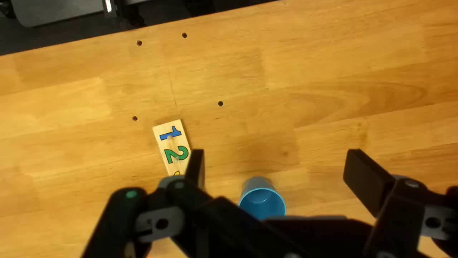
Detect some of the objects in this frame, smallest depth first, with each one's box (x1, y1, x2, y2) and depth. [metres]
1. wooden number puzzle board: [153, 119, 191, 176], 0.474 m
2. blue cup: [239, 177, 286, 220], 0.496 m

